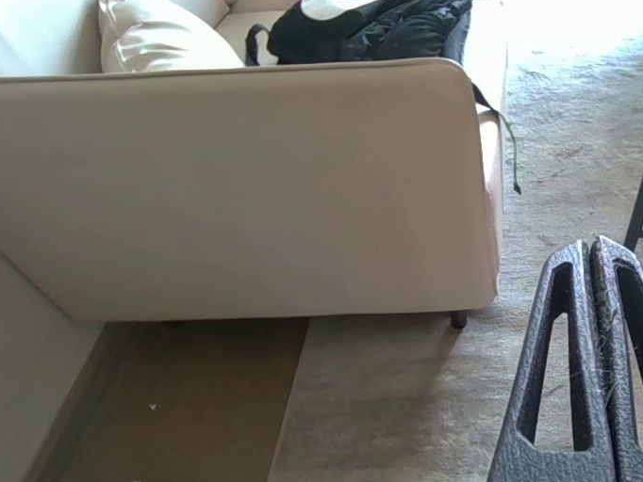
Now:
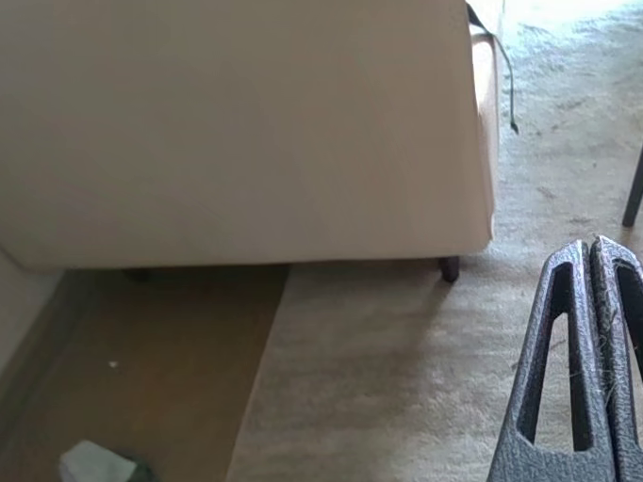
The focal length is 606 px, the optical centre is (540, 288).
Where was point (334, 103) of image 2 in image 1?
[359, 189]
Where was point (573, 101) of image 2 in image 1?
[571, 148]
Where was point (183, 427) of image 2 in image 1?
[219, 466]
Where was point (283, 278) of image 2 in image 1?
[304, 327]
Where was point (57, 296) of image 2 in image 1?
[102, 343]
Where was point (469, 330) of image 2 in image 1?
[476, 375]
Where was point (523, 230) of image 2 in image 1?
[525, 277]
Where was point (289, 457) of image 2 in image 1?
out of view
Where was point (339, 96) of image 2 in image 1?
[365, 184]
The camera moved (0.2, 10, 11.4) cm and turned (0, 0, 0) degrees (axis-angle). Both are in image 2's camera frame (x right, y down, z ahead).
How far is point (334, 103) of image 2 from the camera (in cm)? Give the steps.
Match in image 1: (359, 189)
Lens distortion: small
With the camera's turn undone = (359, 189) rotated by (0, 0, 0) degrees = (359, 189)
Parallax in y = 189 − 103 = 86 px
Pixels from centre = 189 − 288 = -99 px
Depth = (focal length × move down − pixels from centre × move ahead) / parallax = (606 × 10 − (-99) × 11.4) / 86 = (6060 − (-1128.6)) / 86 = 7188.6 / 86 = 83.6 cm
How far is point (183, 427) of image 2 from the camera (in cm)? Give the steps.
Match in image 1: (219, 466)
Lens distortion: small
With the camera's turn undone = (219, 466) rotated by (0, 0, 0) degrees = (219, 466)
Parallax in y = 466 − 427 = 39 px
Pixels from centre = 466 − 288 = 178 px
Depth = (focal length × move down − pixels from centre × move ahead) / parallax = (606 × 10 − 178 × 11.4) / 39 = (6060 − 2029.2) / 39 = 4030.8 / 39 = 103.4 cm
